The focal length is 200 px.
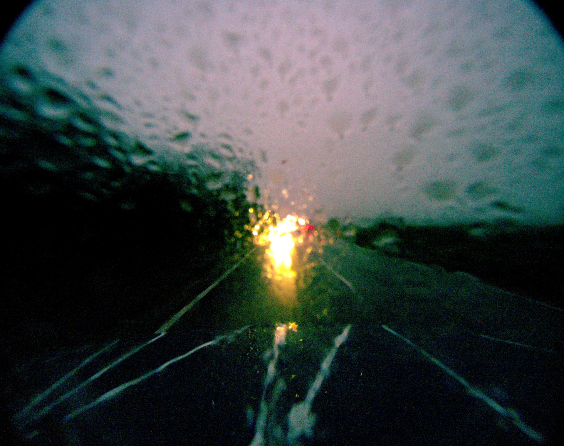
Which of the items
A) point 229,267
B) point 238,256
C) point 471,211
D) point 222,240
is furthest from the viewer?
point 222,240

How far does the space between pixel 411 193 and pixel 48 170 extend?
1446 cm

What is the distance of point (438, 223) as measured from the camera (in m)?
2.05

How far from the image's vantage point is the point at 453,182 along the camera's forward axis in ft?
6.38

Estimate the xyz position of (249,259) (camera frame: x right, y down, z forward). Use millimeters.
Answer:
(-1636, 1668, 9592)

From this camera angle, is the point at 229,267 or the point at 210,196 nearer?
the point at 229,267

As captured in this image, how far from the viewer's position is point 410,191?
2186 mm

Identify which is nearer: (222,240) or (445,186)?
(445,186)

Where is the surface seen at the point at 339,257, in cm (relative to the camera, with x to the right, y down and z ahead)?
(274, 156, 959)

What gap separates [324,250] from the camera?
12.1 meters

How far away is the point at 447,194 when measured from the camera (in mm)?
2212

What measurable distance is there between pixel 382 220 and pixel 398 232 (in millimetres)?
1843

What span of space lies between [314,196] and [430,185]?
1226 millimetres

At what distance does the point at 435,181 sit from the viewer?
1981mm

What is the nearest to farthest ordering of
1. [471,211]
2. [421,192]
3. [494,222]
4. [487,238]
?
[494,222] < [471,211] < [421,192] < [487,238]

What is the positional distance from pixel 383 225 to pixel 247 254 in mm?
13024

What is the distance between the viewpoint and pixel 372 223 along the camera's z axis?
1919 centimetres

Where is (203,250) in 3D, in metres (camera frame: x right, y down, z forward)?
(-5.66, 1.79, 14.16)

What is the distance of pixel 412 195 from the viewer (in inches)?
96.3

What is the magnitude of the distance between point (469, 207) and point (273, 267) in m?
6.39

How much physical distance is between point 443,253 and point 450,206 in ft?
62.6

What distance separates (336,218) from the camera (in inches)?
97.9

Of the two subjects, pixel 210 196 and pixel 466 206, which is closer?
pixel 466 206
